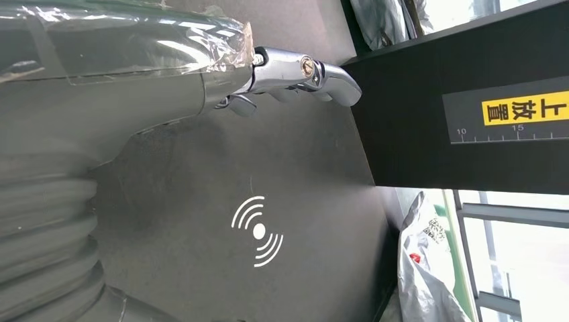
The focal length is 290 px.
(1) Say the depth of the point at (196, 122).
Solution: 15.6 cm
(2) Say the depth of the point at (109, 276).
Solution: 12.3 cm
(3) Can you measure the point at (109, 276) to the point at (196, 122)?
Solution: 8.2 cm
